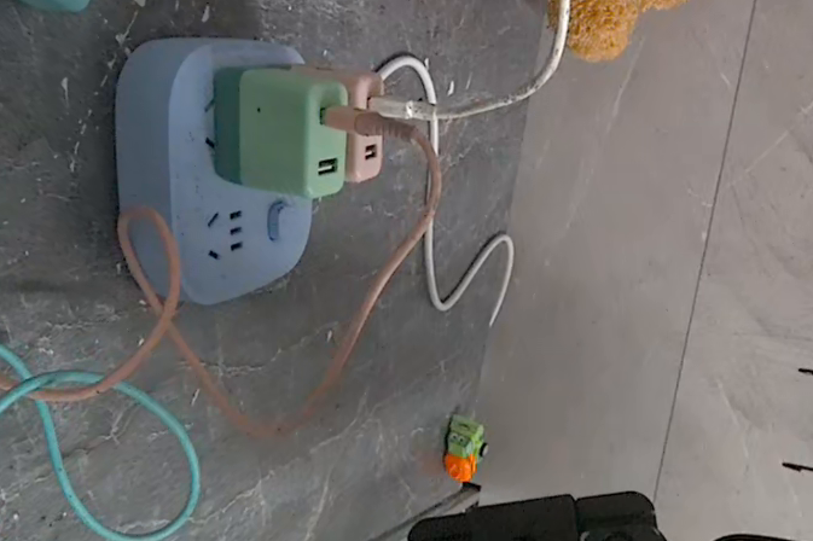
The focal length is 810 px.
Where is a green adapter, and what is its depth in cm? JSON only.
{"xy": [277, 147], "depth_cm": 30.0}
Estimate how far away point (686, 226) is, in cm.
76.3
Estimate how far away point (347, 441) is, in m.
0.543
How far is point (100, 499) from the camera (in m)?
0.340
